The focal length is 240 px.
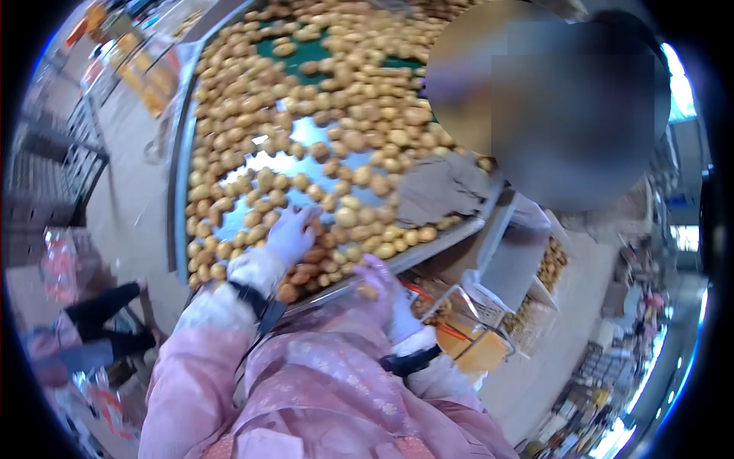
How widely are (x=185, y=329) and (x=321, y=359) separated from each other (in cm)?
21.5

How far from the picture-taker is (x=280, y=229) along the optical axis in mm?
445

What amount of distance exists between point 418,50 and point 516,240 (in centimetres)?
97.2

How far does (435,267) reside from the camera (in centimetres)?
98.5

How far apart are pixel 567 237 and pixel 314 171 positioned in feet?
4.71

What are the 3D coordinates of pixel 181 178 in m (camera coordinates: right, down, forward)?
(-0.452, -0.120, 0.461)

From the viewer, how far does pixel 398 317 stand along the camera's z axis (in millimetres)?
396

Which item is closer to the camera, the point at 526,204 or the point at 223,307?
the point at 223,307

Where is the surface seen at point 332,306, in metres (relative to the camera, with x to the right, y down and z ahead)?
(-0.079, 0.234, 0.650)

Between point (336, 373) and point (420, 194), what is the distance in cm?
38.1

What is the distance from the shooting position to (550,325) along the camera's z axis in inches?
42.35

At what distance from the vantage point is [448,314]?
95.9cm

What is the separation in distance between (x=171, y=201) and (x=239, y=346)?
42.2 centimetres

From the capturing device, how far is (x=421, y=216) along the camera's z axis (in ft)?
1.70

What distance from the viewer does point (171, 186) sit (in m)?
0.45

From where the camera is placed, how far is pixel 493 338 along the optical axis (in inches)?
27.38

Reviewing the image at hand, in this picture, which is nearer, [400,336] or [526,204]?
[400,336]

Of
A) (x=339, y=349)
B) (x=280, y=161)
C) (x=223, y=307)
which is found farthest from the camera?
(x=280, y=161)

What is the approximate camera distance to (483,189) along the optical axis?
540 mm

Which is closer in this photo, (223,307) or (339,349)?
(223,307)

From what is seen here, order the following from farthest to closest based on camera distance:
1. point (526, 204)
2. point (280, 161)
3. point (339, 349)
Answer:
point (526, 204), point (280, 161), point (339, 349)

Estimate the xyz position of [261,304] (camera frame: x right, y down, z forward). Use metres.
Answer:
(-0.158, 0.126, 0.338)

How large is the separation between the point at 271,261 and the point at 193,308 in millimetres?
157
